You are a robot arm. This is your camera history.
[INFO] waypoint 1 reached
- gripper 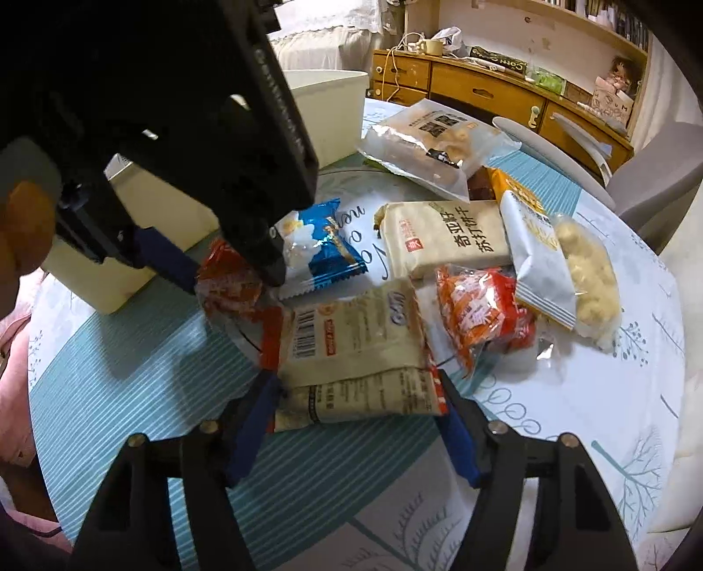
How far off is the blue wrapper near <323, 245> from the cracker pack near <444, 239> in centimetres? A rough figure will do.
7 cm

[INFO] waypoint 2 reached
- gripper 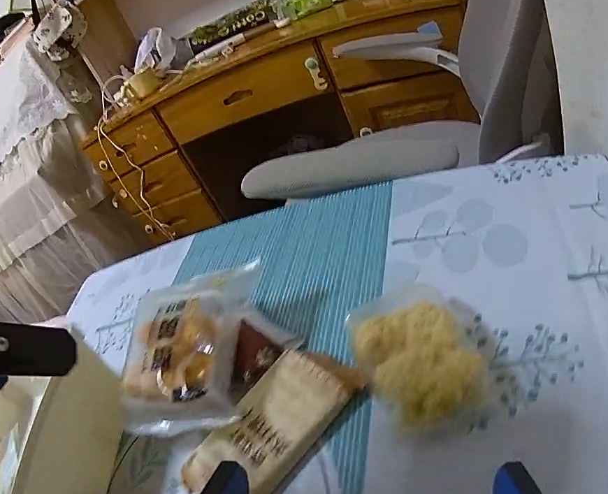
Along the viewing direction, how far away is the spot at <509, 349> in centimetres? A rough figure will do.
23 cm

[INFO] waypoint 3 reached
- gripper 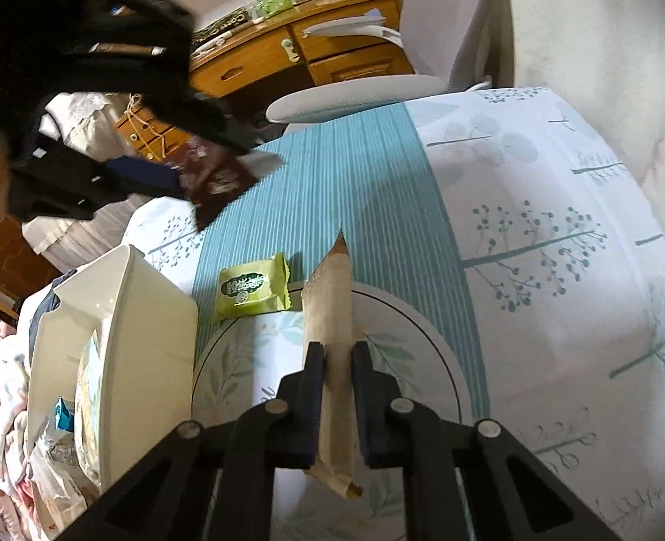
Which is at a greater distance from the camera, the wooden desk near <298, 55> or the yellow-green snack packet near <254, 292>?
the wooden desk

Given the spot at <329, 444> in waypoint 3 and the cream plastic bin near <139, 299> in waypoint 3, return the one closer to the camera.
the spot at <329, 444> in waypoint 3

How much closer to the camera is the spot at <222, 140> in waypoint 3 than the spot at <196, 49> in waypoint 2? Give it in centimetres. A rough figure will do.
115 cm

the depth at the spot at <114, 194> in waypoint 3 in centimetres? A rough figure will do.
11 cm

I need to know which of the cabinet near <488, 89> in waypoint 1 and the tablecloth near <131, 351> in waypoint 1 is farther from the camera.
the cabinet

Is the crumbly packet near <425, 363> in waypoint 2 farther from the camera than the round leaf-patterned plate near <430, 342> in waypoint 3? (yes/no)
yes

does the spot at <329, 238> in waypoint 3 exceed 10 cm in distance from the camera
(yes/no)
yes

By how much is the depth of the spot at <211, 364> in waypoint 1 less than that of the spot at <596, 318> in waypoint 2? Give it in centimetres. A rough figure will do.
8 cm

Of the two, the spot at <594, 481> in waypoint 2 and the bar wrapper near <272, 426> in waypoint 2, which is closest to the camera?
the spot at <594, 481> in waypoint 2

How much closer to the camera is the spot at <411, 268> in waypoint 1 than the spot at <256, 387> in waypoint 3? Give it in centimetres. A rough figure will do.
3 cm

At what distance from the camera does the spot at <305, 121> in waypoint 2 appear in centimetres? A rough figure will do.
157 cm

